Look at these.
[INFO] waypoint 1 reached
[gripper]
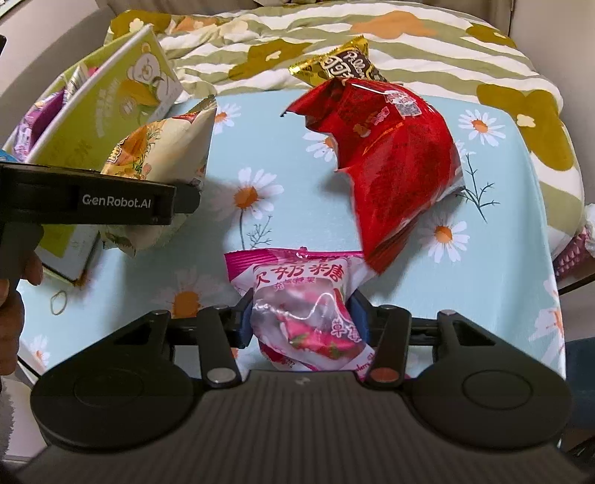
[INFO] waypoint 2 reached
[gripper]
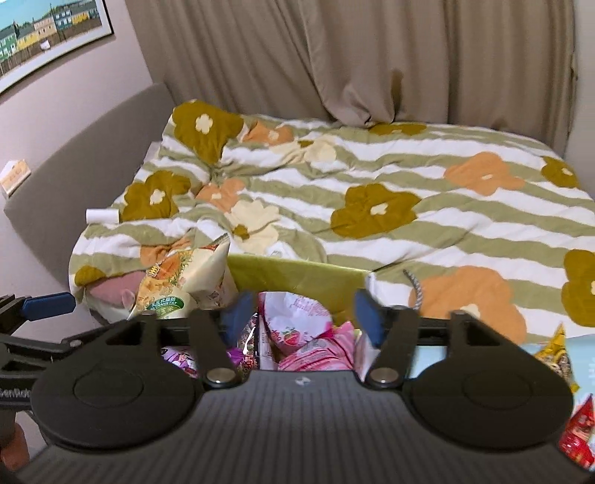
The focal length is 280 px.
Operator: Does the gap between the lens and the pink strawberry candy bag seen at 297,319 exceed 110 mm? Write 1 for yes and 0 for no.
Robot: 1
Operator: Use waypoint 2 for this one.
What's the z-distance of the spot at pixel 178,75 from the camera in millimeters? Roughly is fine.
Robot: approx. 1207 mm
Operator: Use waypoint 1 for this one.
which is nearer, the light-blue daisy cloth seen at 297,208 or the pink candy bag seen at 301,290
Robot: the pink candy bag
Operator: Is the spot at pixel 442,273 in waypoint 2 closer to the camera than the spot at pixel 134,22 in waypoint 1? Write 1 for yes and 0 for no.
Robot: 1
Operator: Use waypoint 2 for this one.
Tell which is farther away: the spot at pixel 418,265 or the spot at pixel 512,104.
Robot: the spot at pixel 512,104
